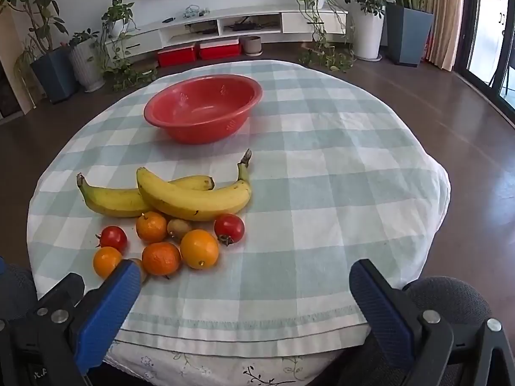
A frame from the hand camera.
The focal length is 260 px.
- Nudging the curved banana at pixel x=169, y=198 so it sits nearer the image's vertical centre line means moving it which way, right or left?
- Right.
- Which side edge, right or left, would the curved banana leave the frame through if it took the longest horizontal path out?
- Right.
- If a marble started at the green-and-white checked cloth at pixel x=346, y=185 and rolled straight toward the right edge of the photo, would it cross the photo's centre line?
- No.
